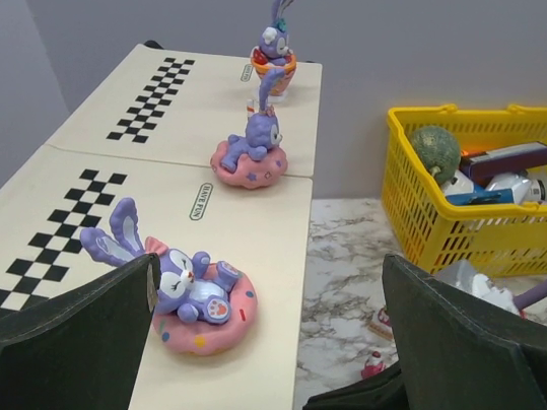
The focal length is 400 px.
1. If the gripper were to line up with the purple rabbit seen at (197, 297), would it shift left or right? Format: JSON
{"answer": "left"}
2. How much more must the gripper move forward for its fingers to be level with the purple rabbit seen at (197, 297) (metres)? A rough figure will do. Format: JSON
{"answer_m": 0.03}
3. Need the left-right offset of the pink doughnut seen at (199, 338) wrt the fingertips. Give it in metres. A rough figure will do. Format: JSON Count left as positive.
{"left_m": 0.04}
